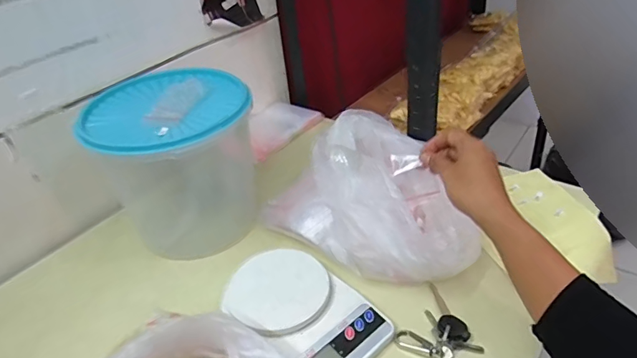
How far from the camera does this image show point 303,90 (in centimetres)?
92.1

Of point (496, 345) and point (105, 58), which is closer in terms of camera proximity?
point (496, 345)

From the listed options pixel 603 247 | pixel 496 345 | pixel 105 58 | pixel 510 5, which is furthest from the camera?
pixel 510 5

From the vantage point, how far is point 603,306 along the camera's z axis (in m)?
0.40

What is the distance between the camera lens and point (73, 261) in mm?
620

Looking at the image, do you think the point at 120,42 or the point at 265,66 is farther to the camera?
the point at 265,66

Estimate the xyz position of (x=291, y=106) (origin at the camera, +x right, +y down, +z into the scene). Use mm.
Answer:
(-54, -143, 897)

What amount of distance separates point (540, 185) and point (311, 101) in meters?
0.52

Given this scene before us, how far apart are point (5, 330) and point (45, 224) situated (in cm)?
15.0

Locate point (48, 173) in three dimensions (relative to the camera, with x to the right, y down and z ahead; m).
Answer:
(-0.370, -0.008, 0.621)

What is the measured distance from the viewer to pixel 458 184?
0.48 metres

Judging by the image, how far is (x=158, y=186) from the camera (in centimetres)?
60.7

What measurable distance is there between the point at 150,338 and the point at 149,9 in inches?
19.02

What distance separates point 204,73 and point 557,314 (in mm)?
513

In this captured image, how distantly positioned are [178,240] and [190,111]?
19.2cm

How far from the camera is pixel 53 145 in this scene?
2.034 ft

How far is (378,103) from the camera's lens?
1.15 metres

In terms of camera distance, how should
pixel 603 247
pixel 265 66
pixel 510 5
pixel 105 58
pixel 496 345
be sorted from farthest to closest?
pixel 510 5
pixel 265 66
pixel 105 58
pixel 603 247
pixel 496 345

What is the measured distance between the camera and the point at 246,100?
57.0 centimetres

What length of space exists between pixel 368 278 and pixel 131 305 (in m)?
0.30

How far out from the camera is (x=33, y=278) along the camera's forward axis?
0.61m

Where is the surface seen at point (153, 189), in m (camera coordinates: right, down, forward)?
(-0.220, 0.015, 0.605)

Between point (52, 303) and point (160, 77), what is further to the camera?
point (160, 77)
